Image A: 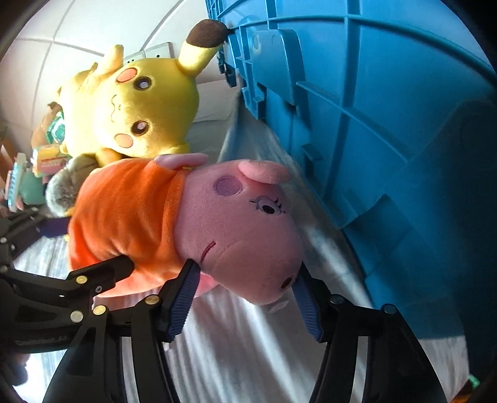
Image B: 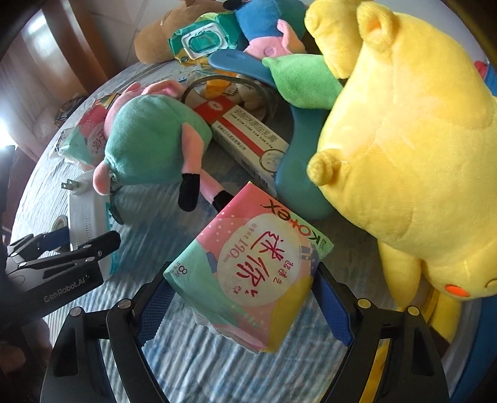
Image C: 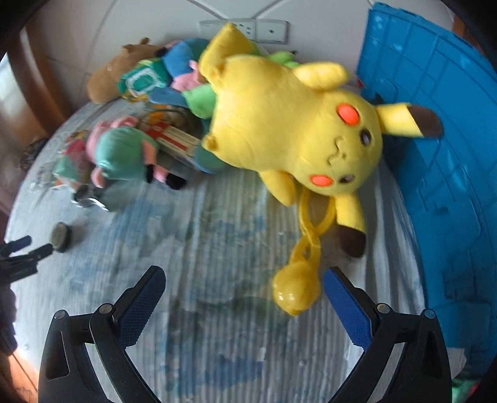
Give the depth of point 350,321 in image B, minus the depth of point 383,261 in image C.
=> -143 mm
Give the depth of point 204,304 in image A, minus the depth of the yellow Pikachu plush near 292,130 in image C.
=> -35 mm
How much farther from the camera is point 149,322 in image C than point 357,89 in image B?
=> 111 mm
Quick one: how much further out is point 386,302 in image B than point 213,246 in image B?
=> 25 mm
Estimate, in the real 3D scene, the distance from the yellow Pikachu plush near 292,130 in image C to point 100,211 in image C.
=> 309 mm
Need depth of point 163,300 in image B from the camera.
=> 87 mm
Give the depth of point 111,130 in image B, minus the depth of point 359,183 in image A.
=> 63 mm
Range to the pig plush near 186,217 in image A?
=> 109 mm
